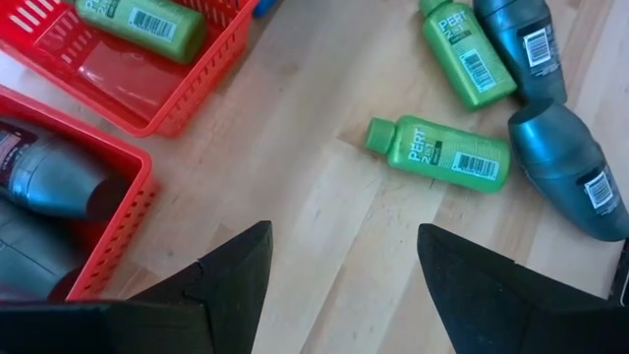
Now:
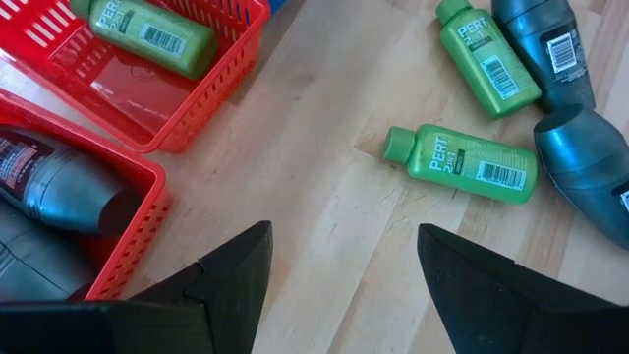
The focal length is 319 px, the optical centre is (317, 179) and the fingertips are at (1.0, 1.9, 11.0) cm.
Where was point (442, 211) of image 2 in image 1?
[420, 199]
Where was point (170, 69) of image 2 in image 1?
[160, 53]
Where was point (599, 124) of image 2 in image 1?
[567, 118]
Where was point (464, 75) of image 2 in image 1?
[444, 67]
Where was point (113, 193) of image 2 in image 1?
[100, 180]
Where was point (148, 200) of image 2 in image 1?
[135, 186]
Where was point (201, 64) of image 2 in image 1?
[192, 49]
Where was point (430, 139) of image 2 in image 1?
[410, 130]
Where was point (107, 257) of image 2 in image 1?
[96, 242]
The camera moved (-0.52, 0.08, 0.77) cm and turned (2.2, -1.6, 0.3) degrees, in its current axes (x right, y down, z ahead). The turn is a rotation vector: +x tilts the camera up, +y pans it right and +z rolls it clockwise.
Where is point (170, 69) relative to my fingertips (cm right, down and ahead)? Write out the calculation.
Same point in image 1: (160, 53)
Lens distortion: small
Corrected for the turn = (160, 53) rotated by (-2.2, 1.6, -0.3) degrees = (172, 69)
Disparity in x = 172 - 170 = 2 px, too small to triangulate
Depth ≈ 22.3 cm
Right of the camera = (x - centre x) × depth / focal length = (170 - 317) × 22.3 / 319 = -10.3 cm
Down from the camera = (y - centre y) × depth / focal length = (69 - 179) × 22.3 / 319 = -7.7 cm
Offset = (right, down, depth) - fingertips = (-10.3, -7.7, 22.3) - (1.0, 1.9, 11.0) = (-11.3, -9.6, 11.3) cm
Between the fingers? no
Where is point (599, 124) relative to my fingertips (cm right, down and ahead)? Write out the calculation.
Same point in image 1: (567, 118)
Lens distortion: small
Corrected for the turn = (567, 118) rotated by (-2.2, 1.6, -0.3) degrees = (580, 128)
Disparity in x = 580 - 599 = -19 px
Pixels from centre = 580 - 317 = 263 px
Depth = (focal length × move right - pixels from centre × move ahead) / disparity = (319 × (-0.52) - 263 × 0.77) / (-19) = (-165.88 - 202.51) / (-19) = -368.39 / (-19) = 19.4 cm
Right of the camera ≈ 17.4 cm
Down from the camera ≈ -3.4 cm
Offset = (right, down, depth) - fingertips = (17.4, -3.4, 19.4) - (1.0, 1.9, 11.0) = (16.4, -5.3, 8.4) cm
Between the fingers? no
